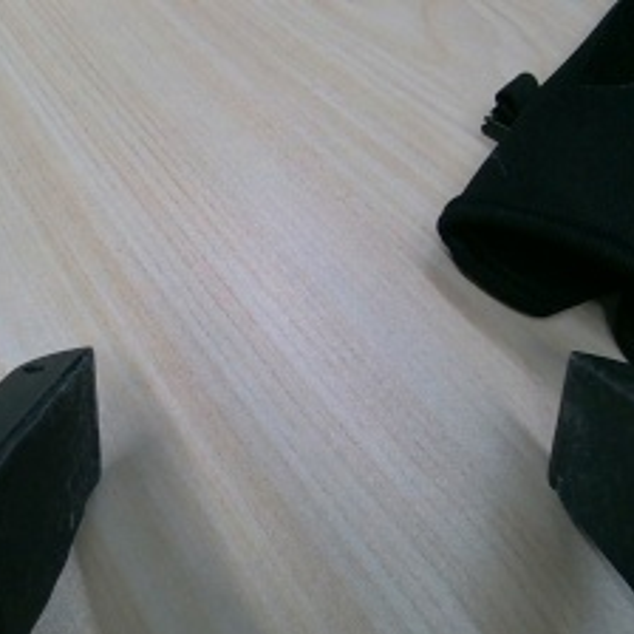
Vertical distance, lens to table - 10.3 cm
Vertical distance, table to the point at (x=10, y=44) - 0.0 cm
